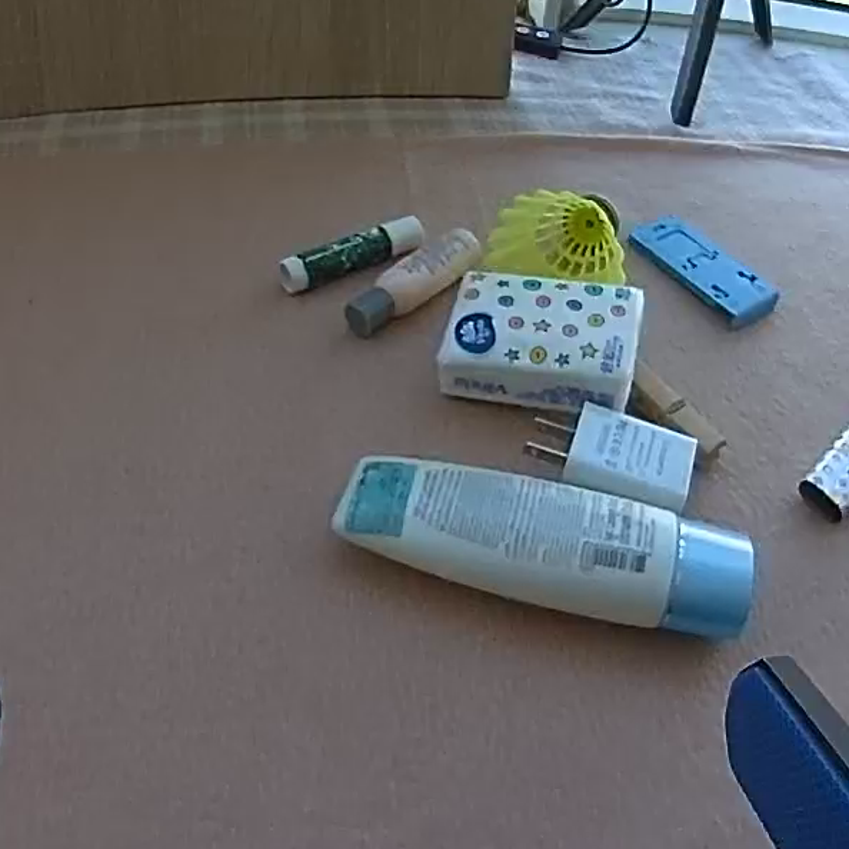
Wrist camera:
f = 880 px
Would the left arm have the shorter reach to the white charger at column 618, row 455, if arms stood at the photo's left and right edges?
=> No
To tow the white charger at column 618, row 455 closer to the centre of the photo, which side of it should the rope be tied to, left or right?
=> Left
If you spun the picture half a turn, which of the white charger at column 618, row 455 or the yellow shuttlecock at column 546, row 236 would sit lower in the frame?
=> The yellow shuttlecock
